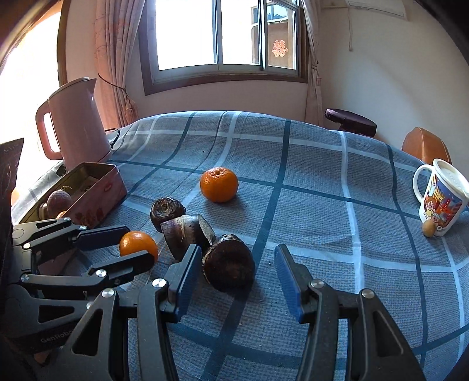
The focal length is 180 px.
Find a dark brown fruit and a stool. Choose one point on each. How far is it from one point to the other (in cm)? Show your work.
Dark brown fruit: pixel (228, 266), depth ~ 12.8 cm
Stool: pixel (355, 123), depth ~ 136.4 cm
Difference across the image ~ 143.5 cm
Depth difference = 136.4 - 12.8 = 123.6 cm
Distance = sqrt(difference across the image**2 + depth difference**2) = sqrt(143.5**2 + 123.6**2) = 189.4 cm
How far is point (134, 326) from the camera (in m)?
0.10
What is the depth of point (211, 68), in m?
1.11
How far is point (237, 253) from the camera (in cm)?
13.2
